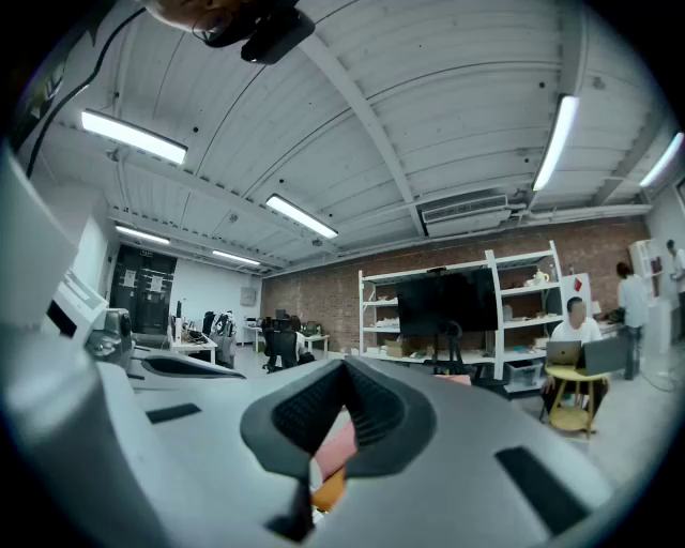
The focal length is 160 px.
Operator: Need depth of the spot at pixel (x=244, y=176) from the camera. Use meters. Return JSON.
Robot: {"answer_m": 1.607}
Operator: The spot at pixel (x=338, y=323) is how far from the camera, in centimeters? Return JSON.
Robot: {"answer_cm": 351.4}
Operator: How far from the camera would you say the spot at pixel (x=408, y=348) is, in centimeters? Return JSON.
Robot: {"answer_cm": 224.7}
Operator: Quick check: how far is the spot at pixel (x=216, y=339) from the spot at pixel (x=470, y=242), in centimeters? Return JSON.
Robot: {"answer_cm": 438.1}
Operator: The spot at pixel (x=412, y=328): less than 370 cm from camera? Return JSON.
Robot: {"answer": true}
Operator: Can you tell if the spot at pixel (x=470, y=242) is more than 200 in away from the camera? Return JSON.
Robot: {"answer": false}
